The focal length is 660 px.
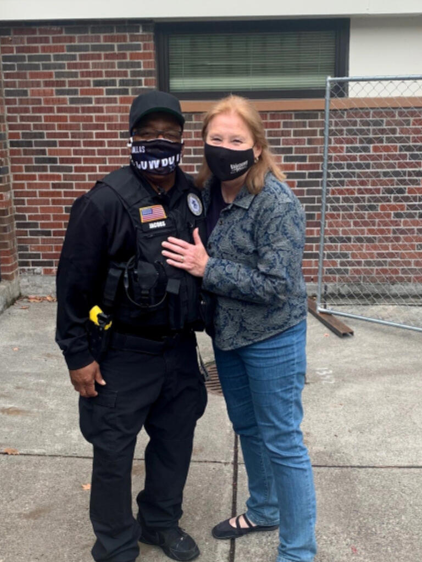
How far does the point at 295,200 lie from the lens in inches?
97.3

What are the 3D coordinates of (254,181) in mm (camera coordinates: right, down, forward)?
(156, -362, 2415)

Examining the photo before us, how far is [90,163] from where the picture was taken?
6475 millimetres

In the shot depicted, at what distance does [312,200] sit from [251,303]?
426 cm

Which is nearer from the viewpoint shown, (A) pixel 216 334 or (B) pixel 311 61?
(A) pixel 216 334

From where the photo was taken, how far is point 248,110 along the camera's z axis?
95.1 inches

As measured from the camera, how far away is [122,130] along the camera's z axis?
21.0 ft

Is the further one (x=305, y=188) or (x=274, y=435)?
(x=305, y=188)

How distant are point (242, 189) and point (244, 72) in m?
4.28

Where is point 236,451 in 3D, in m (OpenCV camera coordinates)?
(0.14, 0.96, 3.74)

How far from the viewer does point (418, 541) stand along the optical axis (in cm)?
290

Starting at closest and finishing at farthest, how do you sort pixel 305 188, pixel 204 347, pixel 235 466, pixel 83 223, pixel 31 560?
1. pixel 83 223
2. pixel 31 560
3. pixel 235 466
4. pixel 204 347
5. pixel 305 188

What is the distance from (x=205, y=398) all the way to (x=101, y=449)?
1.61 ft

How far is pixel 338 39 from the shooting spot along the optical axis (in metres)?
6.28

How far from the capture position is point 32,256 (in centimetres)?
671

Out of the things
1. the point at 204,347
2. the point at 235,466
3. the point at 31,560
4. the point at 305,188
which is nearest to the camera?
the point at 31,560

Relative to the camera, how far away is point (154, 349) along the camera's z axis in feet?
8.14

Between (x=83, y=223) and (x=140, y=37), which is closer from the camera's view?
(x=83, y=223)

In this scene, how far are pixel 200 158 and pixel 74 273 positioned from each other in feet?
13.7

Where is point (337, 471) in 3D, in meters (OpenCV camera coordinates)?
(0.66, 1.00, 3.51)

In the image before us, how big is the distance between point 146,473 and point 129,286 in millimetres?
902

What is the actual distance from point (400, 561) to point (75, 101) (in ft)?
16.6

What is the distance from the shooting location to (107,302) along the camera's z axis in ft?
7.84
